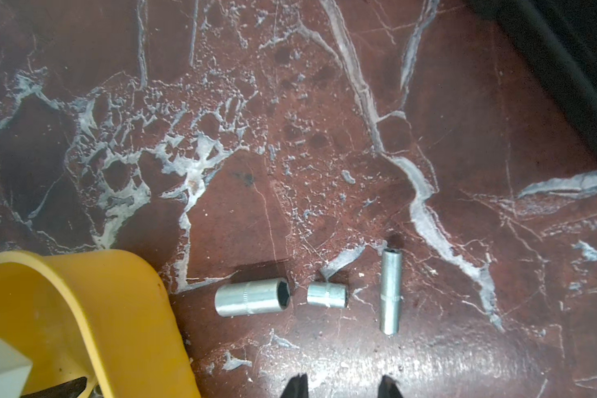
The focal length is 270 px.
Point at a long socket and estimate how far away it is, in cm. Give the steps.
Position in the image: (393, 255)
Endpoints: (389, 334), (392, 249)
Span in pixels = √((392 − 389)² + (334 − 249)²) = 85 px
Real span ≈ 4.9 cm
Depth = focal length × real span / span in pixels = 270 × 4.9 / 85 = 15.6 cm
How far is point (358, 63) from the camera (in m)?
0.159
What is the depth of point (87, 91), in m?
0.204
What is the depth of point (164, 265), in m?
0.210
